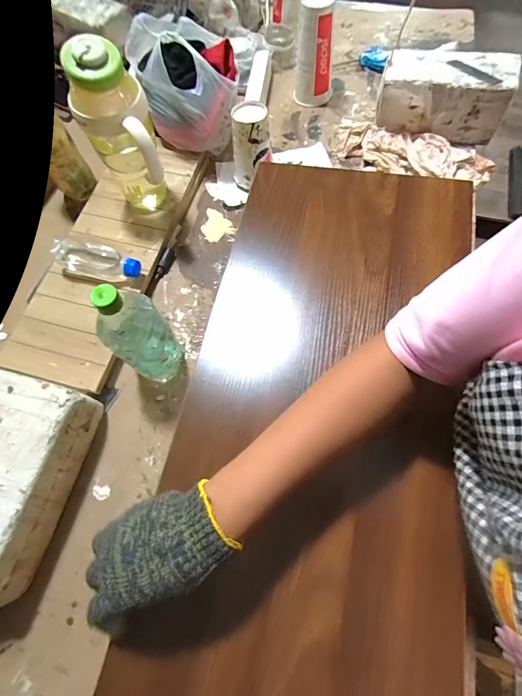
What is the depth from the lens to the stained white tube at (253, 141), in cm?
63.7
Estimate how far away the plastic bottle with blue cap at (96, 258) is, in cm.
59.0
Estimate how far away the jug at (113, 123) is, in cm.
54.3
